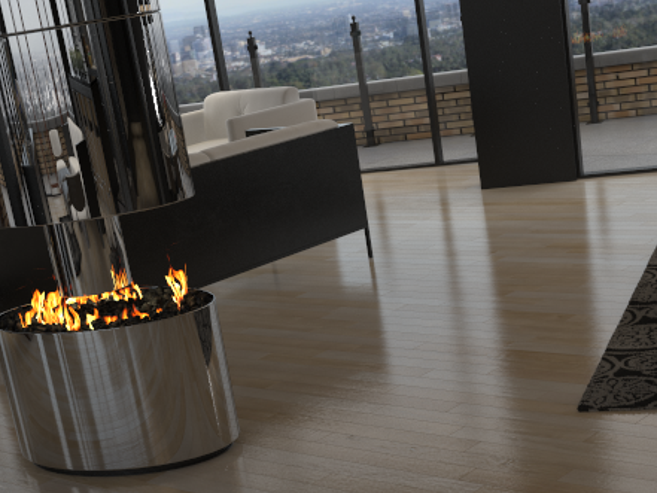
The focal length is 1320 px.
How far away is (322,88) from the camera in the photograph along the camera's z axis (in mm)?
10726

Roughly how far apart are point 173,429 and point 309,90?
21.7 feet

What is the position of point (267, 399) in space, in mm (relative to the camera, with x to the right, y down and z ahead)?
(-239, 597, 5108)

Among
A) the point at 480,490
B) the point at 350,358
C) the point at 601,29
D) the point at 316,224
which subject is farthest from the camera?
the point at 601,29

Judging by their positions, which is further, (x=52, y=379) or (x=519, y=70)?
(x=519, y=70)

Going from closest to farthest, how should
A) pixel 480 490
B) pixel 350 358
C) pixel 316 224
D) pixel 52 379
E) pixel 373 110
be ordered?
pixel 480 490 → pixel 52 379 → pixel 350 358 → pixel 316 224 → pixel 373 110

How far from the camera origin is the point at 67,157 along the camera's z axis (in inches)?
167

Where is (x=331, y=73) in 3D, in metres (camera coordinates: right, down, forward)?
(0.03, -1.34, 10.67)

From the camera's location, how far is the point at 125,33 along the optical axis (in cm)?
422

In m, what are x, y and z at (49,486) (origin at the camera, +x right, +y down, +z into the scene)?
(-0.97, 0.83, 4.51)

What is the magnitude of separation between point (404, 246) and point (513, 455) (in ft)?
11.7

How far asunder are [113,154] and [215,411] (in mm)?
931

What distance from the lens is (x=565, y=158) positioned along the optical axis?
348 inches

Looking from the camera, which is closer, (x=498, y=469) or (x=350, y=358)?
(x=498, y=469)

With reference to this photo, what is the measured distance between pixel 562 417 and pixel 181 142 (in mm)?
1562

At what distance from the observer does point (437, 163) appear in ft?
34.3

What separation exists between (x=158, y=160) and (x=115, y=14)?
0.46 m

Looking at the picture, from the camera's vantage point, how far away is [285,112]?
9093mm

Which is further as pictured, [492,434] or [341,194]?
[341,194]

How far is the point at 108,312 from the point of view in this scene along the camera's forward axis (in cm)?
450

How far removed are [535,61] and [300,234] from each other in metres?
2.56

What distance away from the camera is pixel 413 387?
4969mm

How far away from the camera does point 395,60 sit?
1046 cm
